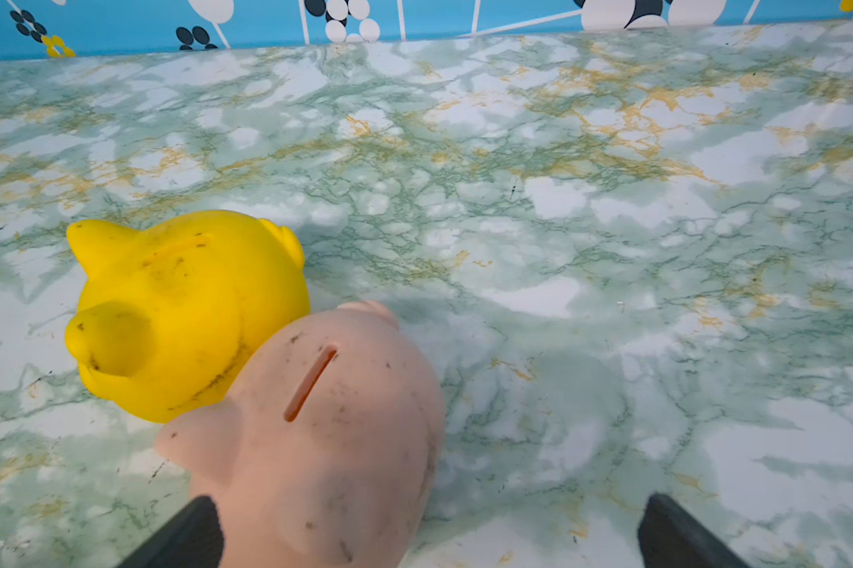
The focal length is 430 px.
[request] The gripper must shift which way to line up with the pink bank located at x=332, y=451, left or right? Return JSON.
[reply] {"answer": "left"}
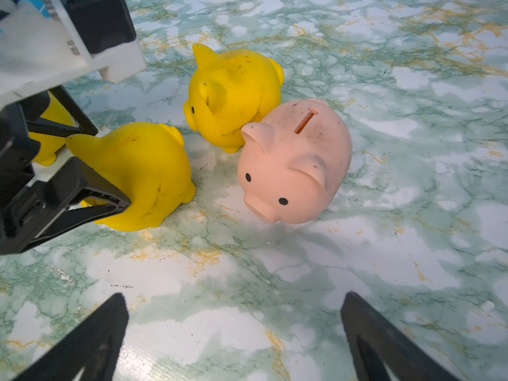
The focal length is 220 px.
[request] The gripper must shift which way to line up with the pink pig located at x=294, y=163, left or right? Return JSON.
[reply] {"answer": "right"}
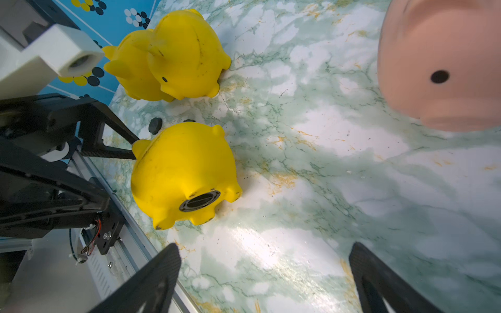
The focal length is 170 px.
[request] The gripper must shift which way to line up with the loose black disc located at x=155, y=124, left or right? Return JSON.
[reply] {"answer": "left"}
